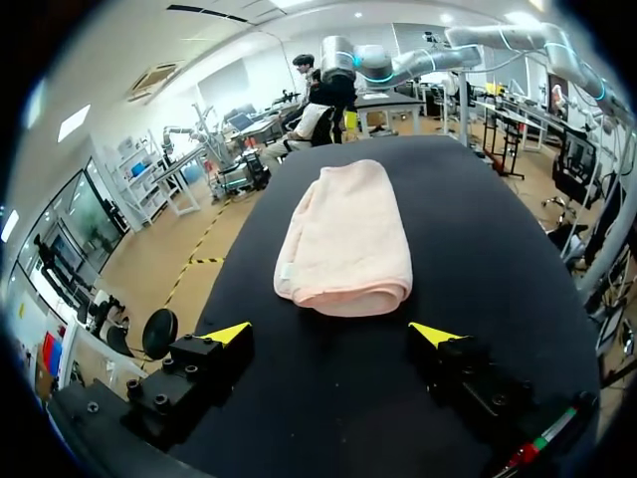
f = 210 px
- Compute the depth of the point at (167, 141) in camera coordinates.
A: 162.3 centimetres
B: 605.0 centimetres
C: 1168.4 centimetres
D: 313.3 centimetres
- A
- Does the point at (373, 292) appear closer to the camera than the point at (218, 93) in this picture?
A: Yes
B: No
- A
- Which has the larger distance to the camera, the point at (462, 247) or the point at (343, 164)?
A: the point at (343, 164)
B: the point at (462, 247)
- A
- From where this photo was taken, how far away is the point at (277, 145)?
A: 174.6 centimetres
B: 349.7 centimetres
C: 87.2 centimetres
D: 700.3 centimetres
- A
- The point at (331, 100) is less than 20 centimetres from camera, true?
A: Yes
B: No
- B
